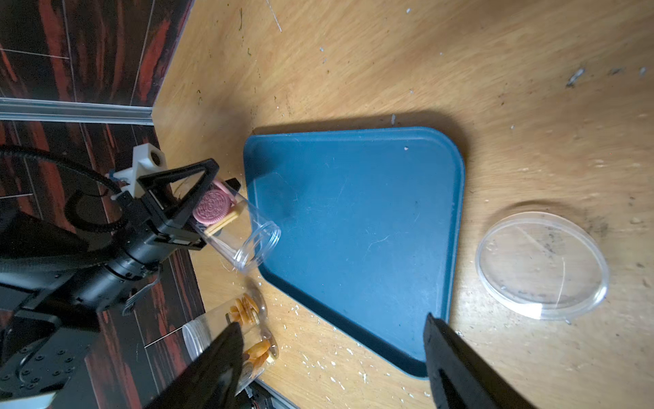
With sorted(objs, key=lambda o: -o.x), would the pink round cookie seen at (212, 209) appear before or after a detection at the image's centre column?
A. before B. after
Answer: B
As a diptych made by cutting this image in two, which panel shows the pink round cookie, right or left?
A. right B. left
Answer: B
Does the pink round cookie fall short of being as far from the camera as the upended jar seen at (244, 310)?
A. yes B. no
Answer: A
Suppose a person claims the upended jar is closer to the lens than the pink round cookie. Is that person right or wrong?
A. wrong B. right
Answer: A
If a horizontal line swept up the image from its bottom edge, which would it touch first, the upended jar or the pink round cookie?
A. the pink round cookie B. the upended jar
Answer: B
